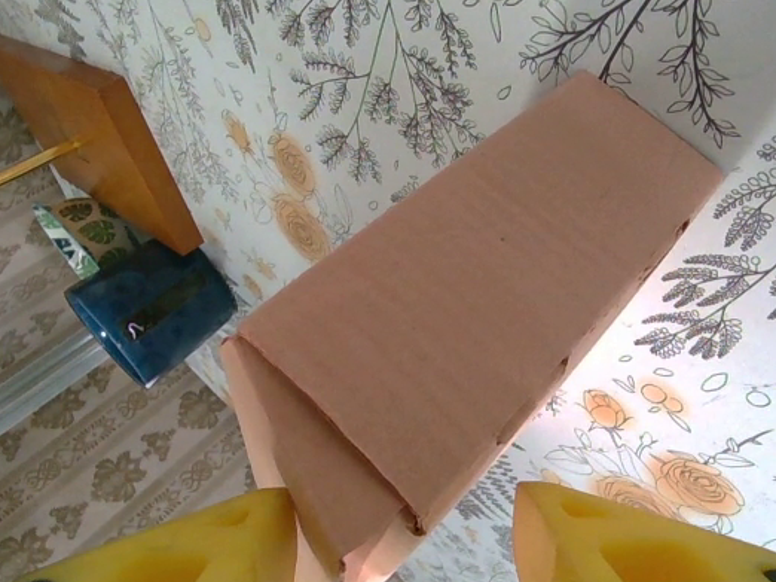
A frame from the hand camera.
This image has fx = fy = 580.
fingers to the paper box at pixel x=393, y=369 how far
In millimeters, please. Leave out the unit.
27
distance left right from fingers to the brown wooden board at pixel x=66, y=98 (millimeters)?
209 to the left
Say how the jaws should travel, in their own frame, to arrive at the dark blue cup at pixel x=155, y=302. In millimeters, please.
161 to the left, 97 down, 276 forward
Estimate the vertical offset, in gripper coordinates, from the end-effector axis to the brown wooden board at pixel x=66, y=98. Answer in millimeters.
28 up
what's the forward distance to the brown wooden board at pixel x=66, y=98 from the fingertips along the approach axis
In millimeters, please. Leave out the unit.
311
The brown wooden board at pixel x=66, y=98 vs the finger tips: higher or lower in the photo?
higher
